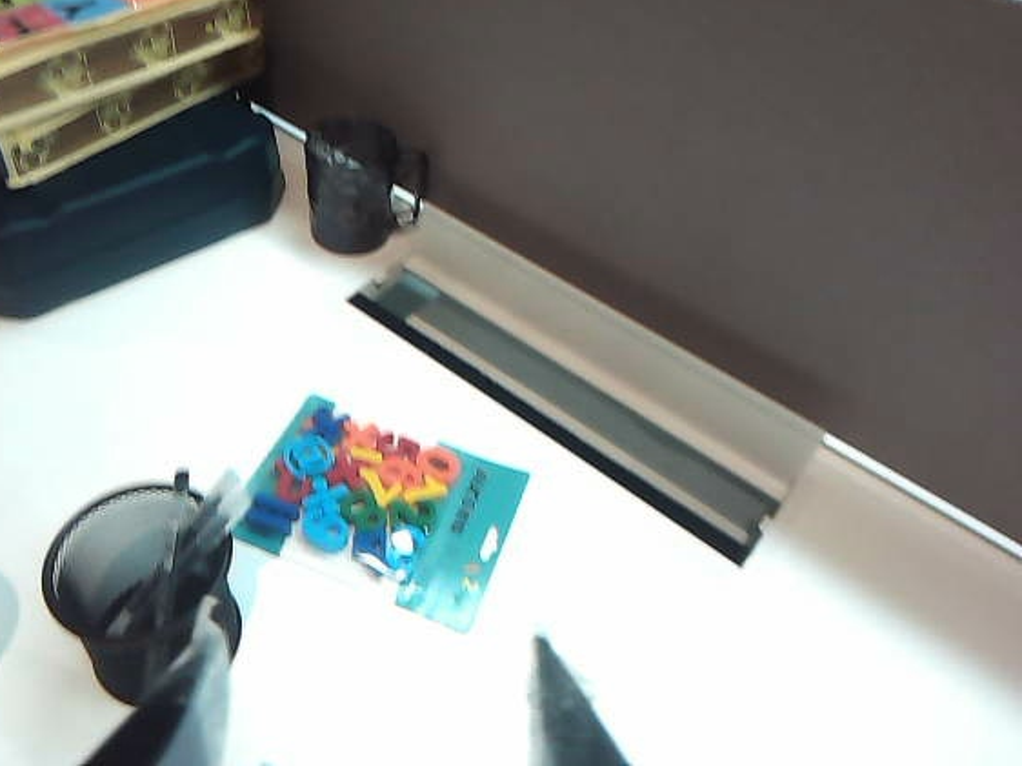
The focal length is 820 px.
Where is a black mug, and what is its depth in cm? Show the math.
Position in the image: (360, 173)
Endpoints: (366, 120), (366, 251)
Size in the image = 251 - 120 = 131 px
Actual size ≈ 11.3 cm
Distance = focal length · actual size / size in the image = 820 · 11.3 / 131 = 70.7 cm
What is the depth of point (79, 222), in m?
0.624
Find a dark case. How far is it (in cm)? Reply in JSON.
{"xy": [195, 179], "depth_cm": 67.5}
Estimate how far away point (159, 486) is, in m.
0.450
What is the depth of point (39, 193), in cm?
62.3
